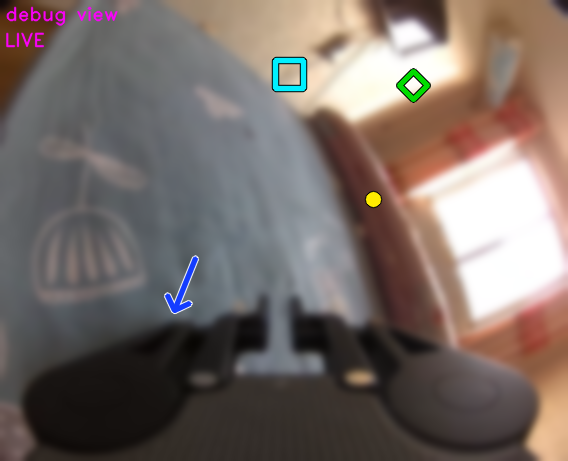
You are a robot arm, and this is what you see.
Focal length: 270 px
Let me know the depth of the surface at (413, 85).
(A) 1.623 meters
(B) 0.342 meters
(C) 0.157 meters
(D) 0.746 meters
(A)
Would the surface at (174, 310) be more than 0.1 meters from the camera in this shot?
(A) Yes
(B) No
(A)
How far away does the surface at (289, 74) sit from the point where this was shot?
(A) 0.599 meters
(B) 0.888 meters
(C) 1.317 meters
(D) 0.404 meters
(C)
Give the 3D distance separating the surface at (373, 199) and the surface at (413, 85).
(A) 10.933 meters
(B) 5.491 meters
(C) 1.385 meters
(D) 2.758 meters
(C)
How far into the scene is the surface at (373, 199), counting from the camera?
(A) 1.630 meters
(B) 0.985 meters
(B)
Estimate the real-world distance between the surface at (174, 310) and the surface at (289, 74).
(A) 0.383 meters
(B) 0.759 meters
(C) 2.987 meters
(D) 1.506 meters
(D)
